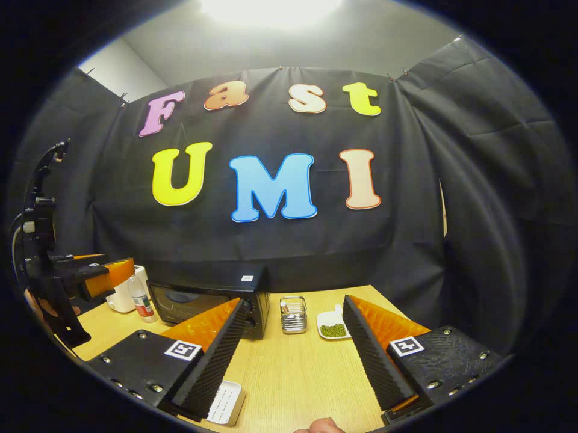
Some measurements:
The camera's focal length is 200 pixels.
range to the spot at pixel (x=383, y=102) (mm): 786
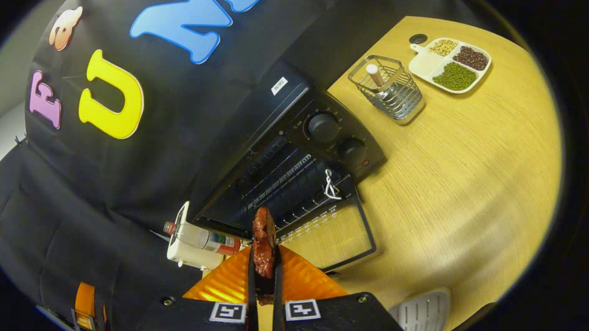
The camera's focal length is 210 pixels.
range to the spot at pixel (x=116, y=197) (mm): 642
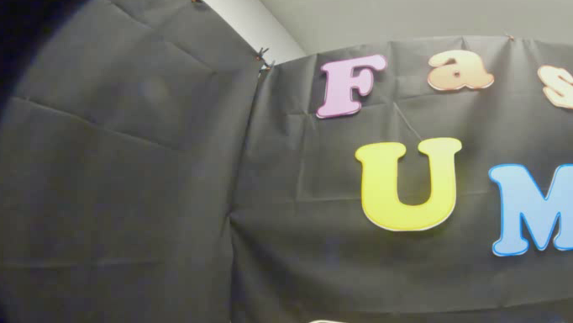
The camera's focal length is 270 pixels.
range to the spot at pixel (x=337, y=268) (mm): 807
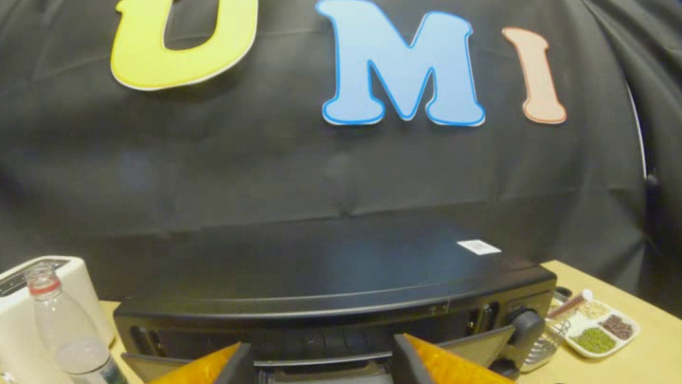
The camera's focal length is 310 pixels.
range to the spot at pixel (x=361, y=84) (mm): 542
